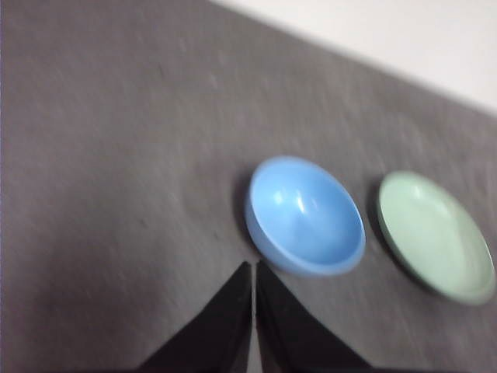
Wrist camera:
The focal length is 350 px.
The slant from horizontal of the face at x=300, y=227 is 7°.
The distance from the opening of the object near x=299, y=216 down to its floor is 4.7 centimeters.
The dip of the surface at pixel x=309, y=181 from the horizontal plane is 63°.
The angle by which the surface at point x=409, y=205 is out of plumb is 89°.
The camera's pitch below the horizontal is 46°.
